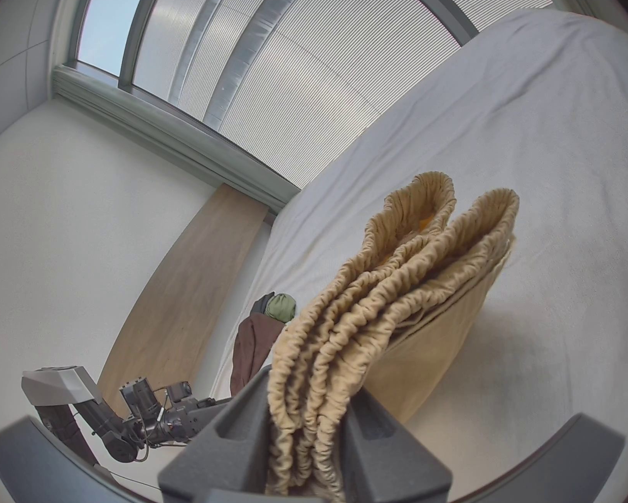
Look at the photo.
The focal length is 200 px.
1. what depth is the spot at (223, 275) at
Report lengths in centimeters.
Maybe 102.6 centimeters.
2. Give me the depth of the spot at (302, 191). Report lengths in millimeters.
1244 millimeters.
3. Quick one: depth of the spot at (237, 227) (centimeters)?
The depth is 122.2 centimeters.
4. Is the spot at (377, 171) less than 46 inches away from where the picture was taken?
Yes.
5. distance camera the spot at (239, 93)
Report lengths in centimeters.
I'd say 97.0 centimeters.
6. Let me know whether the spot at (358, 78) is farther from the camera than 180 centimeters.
No.
